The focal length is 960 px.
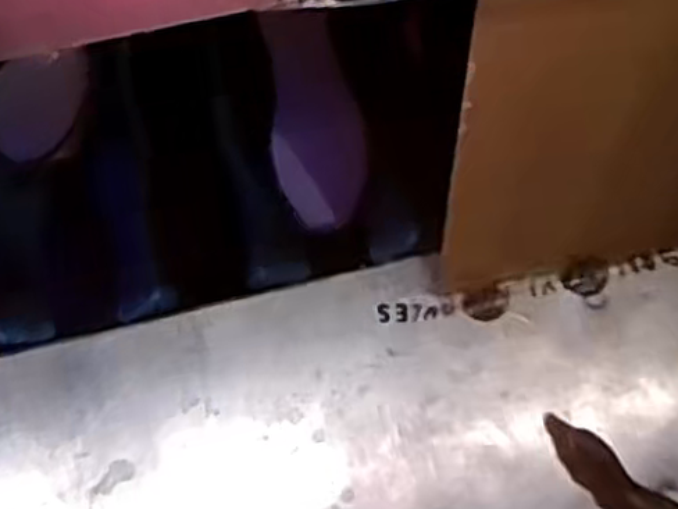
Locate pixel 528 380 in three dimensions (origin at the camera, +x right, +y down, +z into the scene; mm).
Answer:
(128, 84, 646)

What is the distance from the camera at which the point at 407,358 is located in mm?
652

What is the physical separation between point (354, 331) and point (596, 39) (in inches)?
10.43

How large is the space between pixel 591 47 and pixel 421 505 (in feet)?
1.088

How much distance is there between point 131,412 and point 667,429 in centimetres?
35.2

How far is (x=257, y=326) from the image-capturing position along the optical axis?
26.12 inches

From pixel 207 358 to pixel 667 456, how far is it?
12.18 inches

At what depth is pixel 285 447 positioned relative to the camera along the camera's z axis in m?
0.634

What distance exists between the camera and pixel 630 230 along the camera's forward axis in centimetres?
69.2

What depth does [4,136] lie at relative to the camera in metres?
0.649

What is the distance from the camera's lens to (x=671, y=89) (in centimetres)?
64.7

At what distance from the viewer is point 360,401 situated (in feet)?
2.112

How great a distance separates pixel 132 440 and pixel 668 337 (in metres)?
0.366

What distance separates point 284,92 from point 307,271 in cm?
14.1

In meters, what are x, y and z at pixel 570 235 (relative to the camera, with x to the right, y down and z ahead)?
(0.174, -0.015, 0.712)

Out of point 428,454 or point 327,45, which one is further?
point 327,45

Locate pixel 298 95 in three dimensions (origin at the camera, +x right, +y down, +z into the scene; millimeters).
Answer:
(-32, -125, 742)

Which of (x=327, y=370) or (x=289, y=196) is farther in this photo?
(x=289, y=196)

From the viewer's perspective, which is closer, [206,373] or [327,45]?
[206,373]

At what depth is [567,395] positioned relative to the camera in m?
0.643

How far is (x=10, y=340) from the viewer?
704mm
